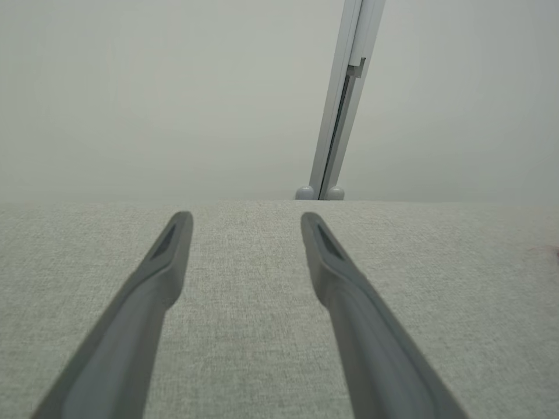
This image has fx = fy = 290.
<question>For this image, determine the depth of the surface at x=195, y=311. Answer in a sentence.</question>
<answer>The surface at x=195, y=311 has a depth from the camera of 17.1 centimeters.</answer>
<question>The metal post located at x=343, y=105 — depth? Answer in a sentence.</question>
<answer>The distance between the lens and the metal post located at x=343, y=105 is 57.4 centimeters.</answer>
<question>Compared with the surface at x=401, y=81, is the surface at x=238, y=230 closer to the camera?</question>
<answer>yes</answer>
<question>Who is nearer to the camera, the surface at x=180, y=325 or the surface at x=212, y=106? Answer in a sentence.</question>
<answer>Out of the surface at x=180, y=325 and the surface at x=212, y=106, closest to the camera is the surface at x=180, y=325.</answer>
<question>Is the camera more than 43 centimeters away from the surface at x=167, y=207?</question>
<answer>no</answer>
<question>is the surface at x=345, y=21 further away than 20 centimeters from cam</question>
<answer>yes</answer>
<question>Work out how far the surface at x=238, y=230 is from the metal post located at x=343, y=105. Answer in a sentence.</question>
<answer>The Euclidean distance from the surface at x=238, y=230 to the metal post located at x=343, y=105 measures 42.3 centimeters.</answer>
